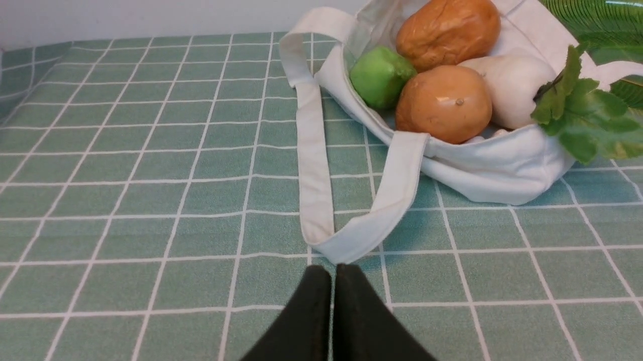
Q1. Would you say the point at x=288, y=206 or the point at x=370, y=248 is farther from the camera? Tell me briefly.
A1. The point at x=288, y=206.

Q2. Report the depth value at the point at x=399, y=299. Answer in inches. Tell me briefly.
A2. 10.6 in.

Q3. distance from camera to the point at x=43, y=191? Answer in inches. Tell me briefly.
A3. Somewhere near 13.6 in.

